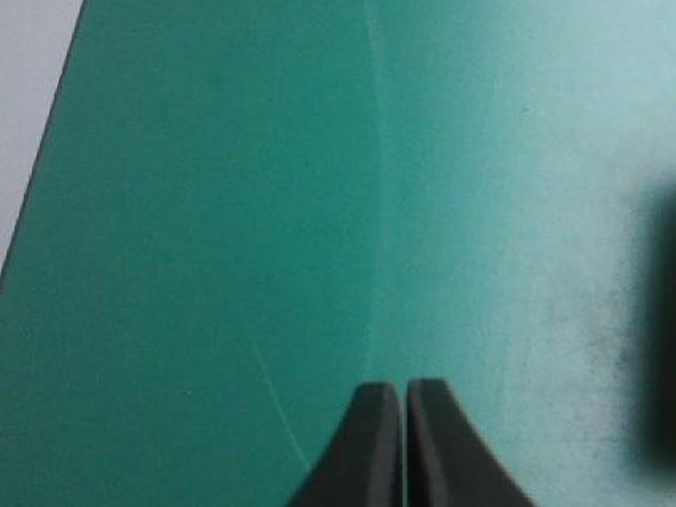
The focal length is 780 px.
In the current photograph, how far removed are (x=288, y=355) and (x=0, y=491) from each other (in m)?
0.15

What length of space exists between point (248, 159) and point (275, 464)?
0.528 ft

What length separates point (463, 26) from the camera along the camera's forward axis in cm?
43.5

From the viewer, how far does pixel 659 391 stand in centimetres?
36.4

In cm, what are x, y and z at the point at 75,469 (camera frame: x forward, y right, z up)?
(39.6, -12.6, -10.5)

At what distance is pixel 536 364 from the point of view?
14.80 inches

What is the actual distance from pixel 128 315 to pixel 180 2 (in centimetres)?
18.8

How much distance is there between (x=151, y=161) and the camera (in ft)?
1.44

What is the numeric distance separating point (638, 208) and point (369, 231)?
13.7 cm

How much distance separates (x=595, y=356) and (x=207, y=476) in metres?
0.19

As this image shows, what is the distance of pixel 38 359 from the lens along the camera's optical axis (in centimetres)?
41.6

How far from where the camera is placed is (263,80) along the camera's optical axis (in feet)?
1.46

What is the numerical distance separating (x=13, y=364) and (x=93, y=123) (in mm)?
137

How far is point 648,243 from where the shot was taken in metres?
0.38

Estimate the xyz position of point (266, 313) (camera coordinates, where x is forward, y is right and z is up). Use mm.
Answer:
(404, -36, -31)

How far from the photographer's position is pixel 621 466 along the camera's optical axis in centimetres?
35.8

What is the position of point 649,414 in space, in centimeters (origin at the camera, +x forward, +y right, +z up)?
(36.2, 14.5, -7.5)

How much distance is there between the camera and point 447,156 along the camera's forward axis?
41.4cm
